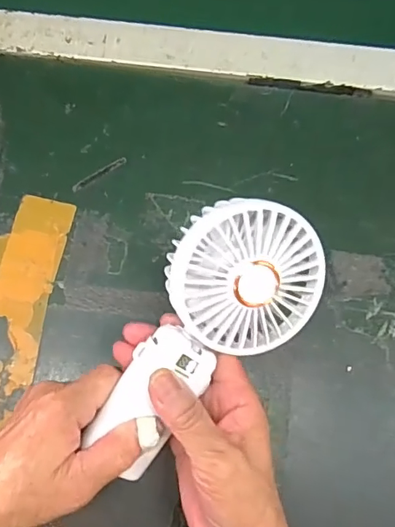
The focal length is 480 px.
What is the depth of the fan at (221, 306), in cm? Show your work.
Endpoints: (313, 226), (120, 475)
Physical span ≈ 19.0 cm
Span in the image = √((313 − 120)² + (475 − 226)²) = 315 px
Distance from the camera = focal length × physical span / span in the image = 480 × 19.0 / 315 = 29.0 cm
